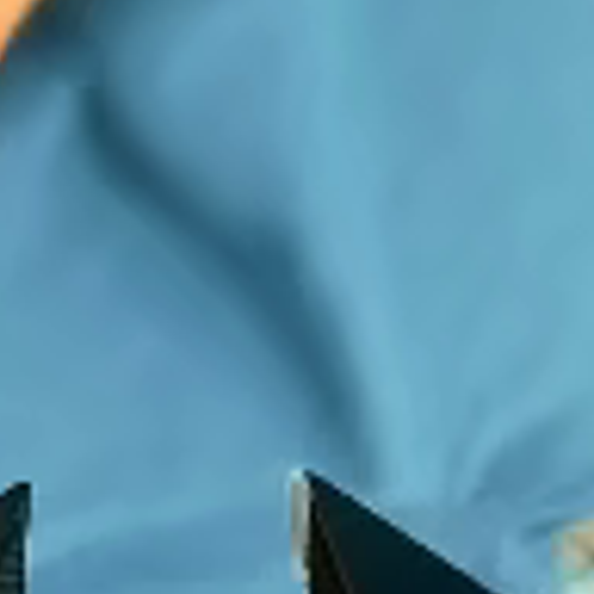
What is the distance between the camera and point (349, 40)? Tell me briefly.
Looking through the camera, point (349, 40) is about 33.4 centimetres away.

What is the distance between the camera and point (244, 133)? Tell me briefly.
Looking through the camera, point (244, 133) is about 32.4 centimetres away.

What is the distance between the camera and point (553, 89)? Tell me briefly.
Looking through the camera, point (553, 89) is about 38.9 centimetres away.

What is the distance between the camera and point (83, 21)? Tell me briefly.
Looking through the camera, point (83, 21) is about 29.0 centimetres away.

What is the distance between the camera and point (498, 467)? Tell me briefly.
Looking through the camera, point (498, 467) is about 44.6 centimetres away.

